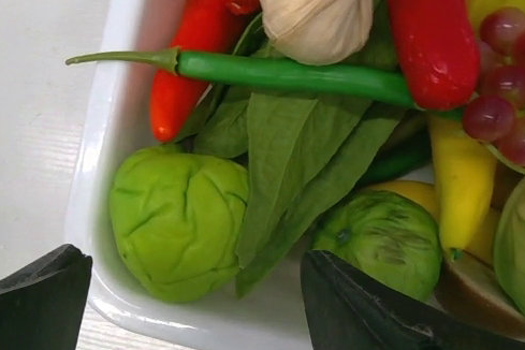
In reality, the green cabbage at (x=177, y=191) is 5.5 cm wide.
The range from the camera to the green cabbage at (x=177, y=191) is 18.3 cm.
Between the green cabbage at (x=177, y=191) and the long red chili at (x=427, y=9), the distance is 12.6 cm.
